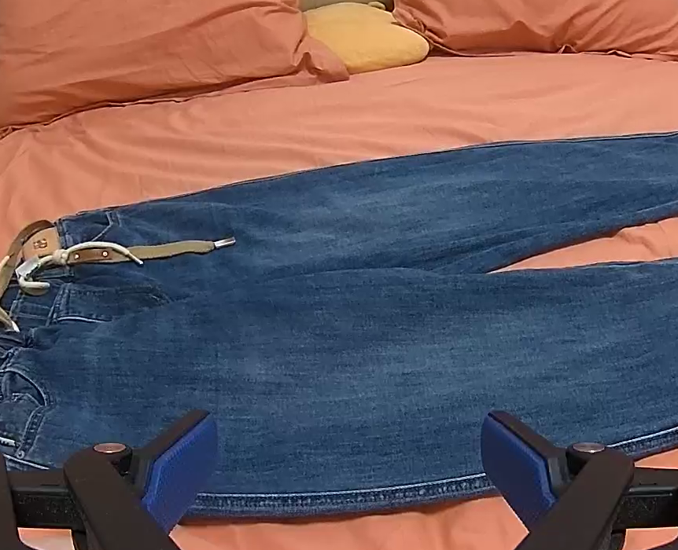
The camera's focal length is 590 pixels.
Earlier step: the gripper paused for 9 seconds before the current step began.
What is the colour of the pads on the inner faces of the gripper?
The pads on the inner faces of the gripper are blue.
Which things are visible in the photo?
A pair of jeans with a belt or drawstring, a bed with pillows, a rounded soft item and two gripper fingers are visible.
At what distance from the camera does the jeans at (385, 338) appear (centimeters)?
Estimated at 49.7 cm.
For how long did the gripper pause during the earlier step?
The gripper paused for 9 seconds.
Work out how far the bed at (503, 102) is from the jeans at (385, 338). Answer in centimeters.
54.5 cm
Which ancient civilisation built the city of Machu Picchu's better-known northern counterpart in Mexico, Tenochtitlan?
The Aztecs
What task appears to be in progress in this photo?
Handling or folding jeans
